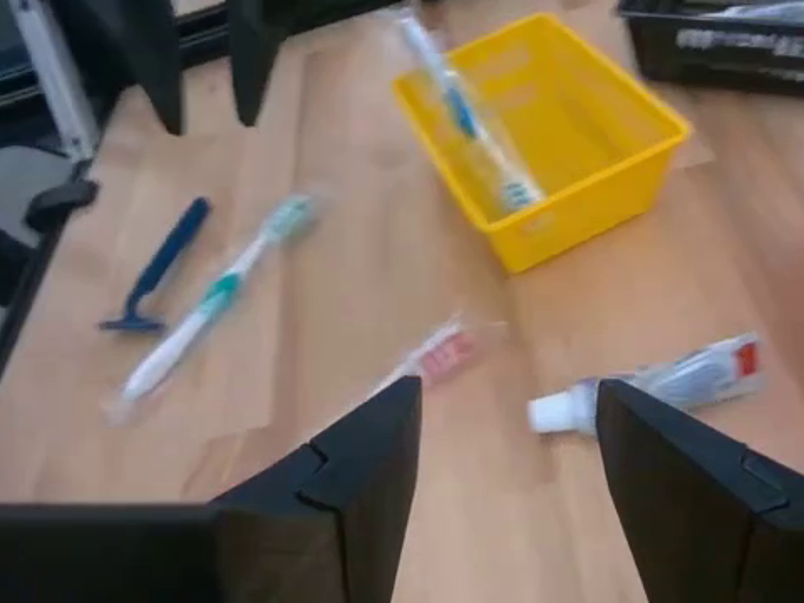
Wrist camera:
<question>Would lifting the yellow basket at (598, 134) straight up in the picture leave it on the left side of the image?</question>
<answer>No.</answer>
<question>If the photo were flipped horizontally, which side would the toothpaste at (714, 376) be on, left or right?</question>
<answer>Left.</answer>
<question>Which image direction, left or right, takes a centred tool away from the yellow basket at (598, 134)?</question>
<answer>Left.</answer>
